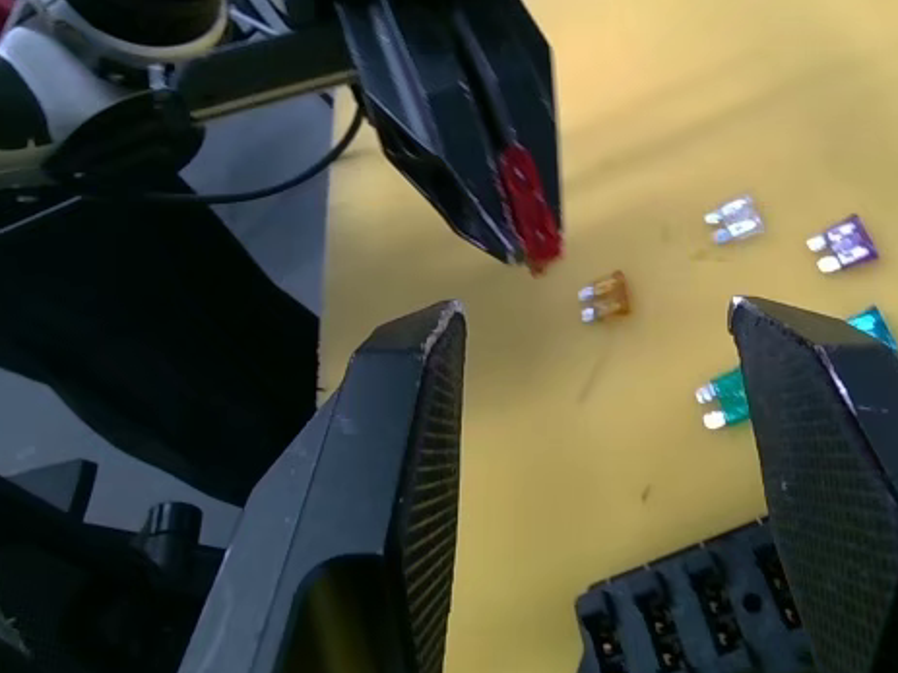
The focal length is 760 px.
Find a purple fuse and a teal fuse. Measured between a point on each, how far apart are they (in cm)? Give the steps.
Purple fuse: pixel (848, 243), depth ≈ 25.2 cm
Teal fuse: pixel (722, 394), depth ≈ 24.3 cm
Difference across the image ≈ 6.6 cm
Depth difference = 25.2 − 24.3 = 0.9 cm
Straight-line distance = √(difference across the image² + depth difference²) = √(6.6² + 0.9²) = 6.7 cm
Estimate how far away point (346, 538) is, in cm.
5.9
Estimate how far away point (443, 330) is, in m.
0.086
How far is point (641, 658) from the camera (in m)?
0.185
